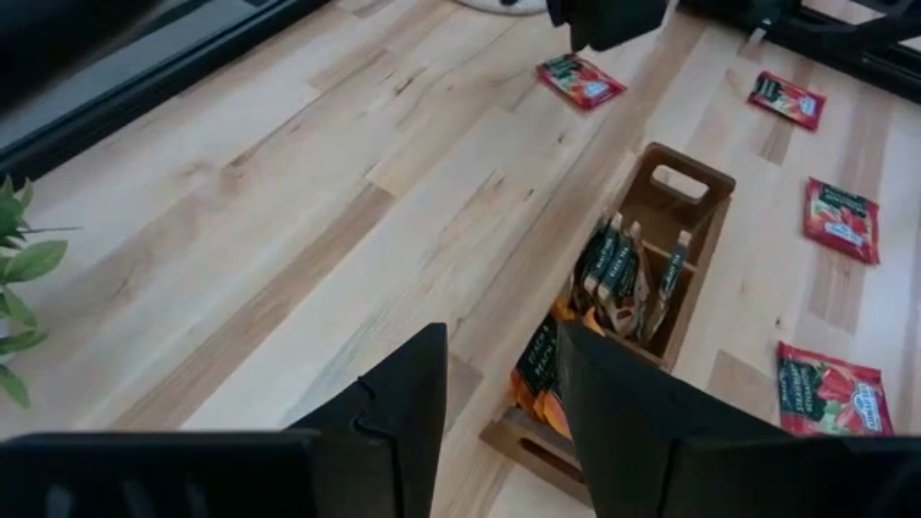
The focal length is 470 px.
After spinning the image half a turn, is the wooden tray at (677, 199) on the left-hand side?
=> yes
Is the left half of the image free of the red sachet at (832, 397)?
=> yes
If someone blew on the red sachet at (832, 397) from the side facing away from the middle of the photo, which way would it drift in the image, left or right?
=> left
